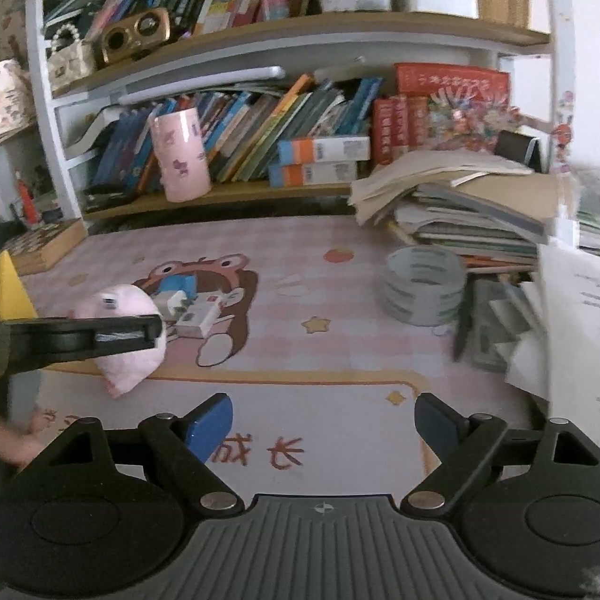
Does the tape roll at 404,291 measure less than 0.12 meters in width? -> Yes
Going from the pink plush pig at 123,372 to the tape roll at 404,291, what are the camera-frame left/right, up/down and forward/back distances? No need to be exact. -> Right by 0.23 meters, up by 0.07 meters and forward by 0.07 meters
Does moving the pink cup at 178,143 to where the tape roll at 404,291 is mean moving it farther from the camera or closer to the camera? -> Closer
